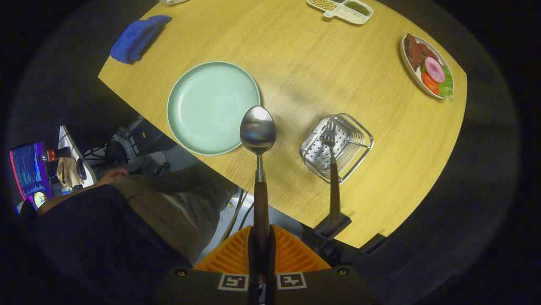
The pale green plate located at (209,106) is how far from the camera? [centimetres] 33.7
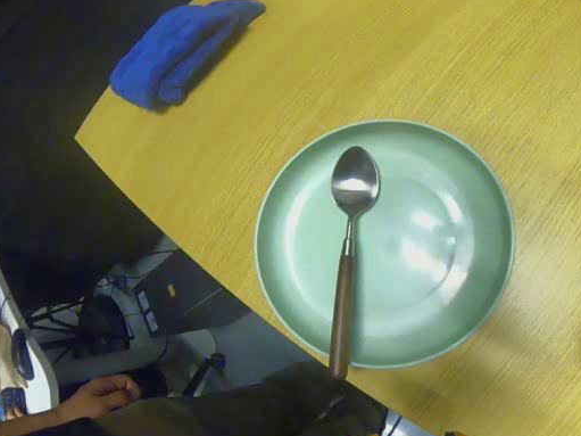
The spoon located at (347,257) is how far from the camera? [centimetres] 28.2
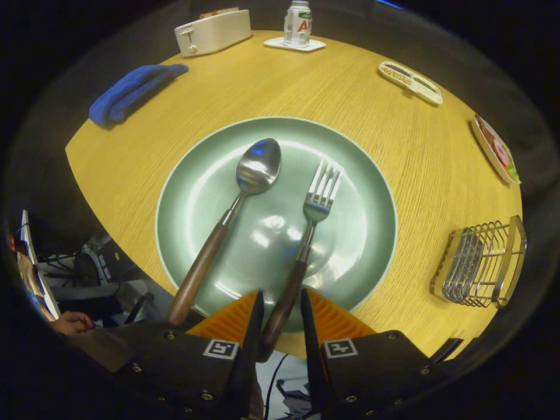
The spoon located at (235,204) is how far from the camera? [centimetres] 15.7
